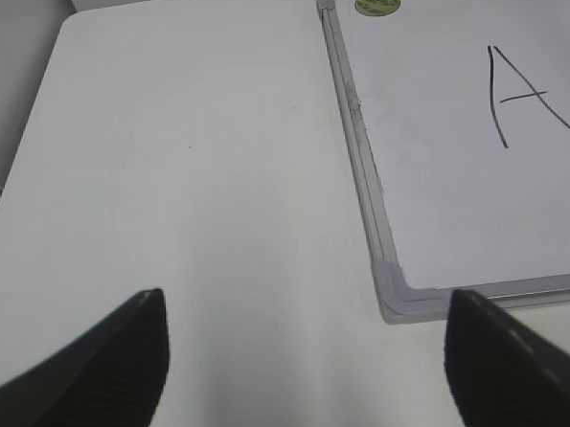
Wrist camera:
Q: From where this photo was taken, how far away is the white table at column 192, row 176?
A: 40.6cm
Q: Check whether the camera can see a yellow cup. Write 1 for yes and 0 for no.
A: 0
